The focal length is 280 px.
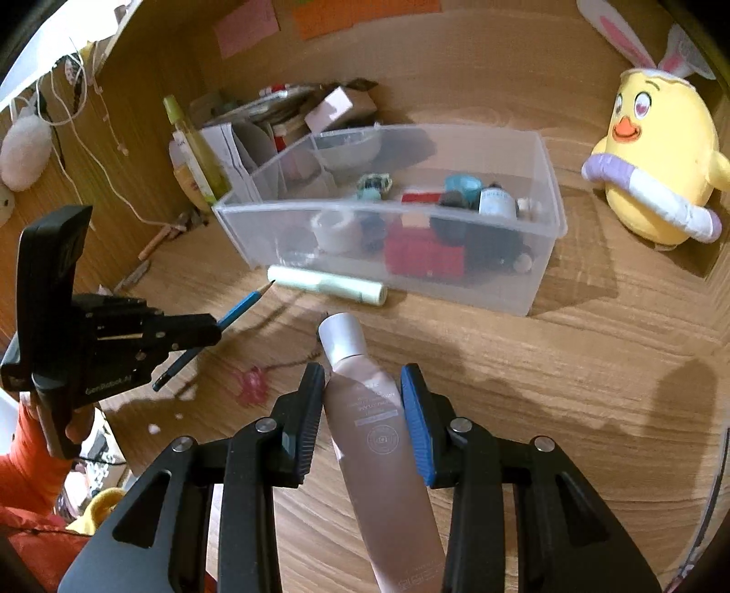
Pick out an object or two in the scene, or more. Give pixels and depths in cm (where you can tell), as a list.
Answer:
- pencil [241,307]: 21.0 cm
- beige tube [365,410]: 10.2 cm
- yellow plush chick [652,151]

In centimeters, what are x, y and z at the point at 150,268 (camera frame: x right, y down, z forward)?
(-33.7, -5.7, 36.4)

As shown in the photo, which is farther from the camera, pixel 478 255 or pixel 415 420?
pixel 478 255

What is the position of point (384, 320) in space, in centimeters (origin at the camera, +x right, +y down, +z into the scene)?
(1.7, 1.1, 19.2)

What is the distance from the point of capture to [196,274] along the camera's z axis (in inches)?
11.86

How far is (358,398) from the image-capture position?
0.106m

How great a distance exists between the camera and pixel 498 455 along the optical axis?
60 millimetres

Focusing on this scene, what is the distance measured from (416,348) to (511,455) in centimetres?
10.9

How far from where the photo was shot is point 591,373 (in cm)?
12.4

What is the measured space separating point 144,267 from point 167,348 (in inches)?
12.60

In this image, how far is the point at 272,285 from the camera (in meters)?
0.246

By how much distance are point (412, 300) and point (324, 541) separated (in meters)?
0.163

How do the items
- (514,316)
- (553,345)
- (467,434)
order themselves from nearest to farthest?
(467,434) < (553,345) < (514,316)

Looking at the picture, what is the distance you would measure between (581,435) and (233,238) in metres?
0.302

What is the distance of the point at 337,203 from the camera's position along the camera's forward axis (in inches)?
6.29

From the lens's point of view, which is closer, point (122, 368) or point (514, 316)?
point (122, 368)

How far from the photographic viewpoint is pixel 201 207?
404 mm

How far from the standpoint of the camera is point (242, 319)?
0.229 meters
